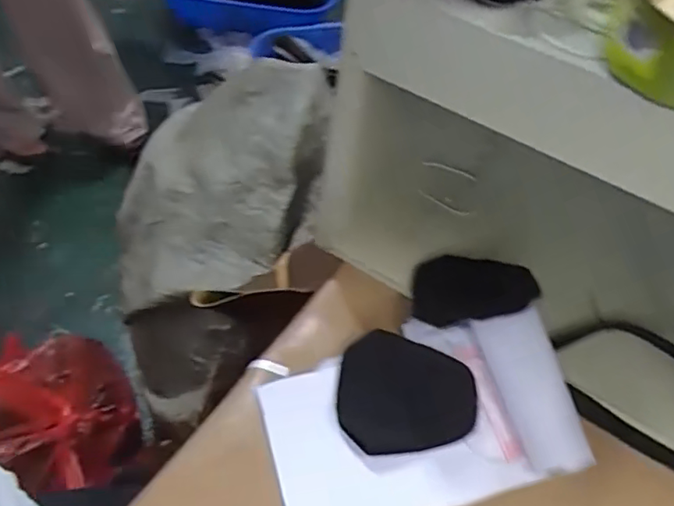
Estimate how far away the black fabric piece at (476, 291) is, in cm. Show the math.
Endpoints: (412, 291), (540, 291)
Physical size ≈ 11.9 cm
Size in the image = 540 - 412 = 128 px
Focal length ≈ 580 px
Depth = focal length * physical size / size in the image = 580 * 11.9 / 128 = 53.9 cm
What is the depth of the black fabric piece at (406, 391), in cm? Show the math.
Endpoints: (336, 391), (476, 391)
Physical size ≈ 11.5 cm
Size in the image = 476 - 336 = 140 px
Depth = focal length * physical size / size in the image = 580 * 11.5 / 140 = 47.6 cm
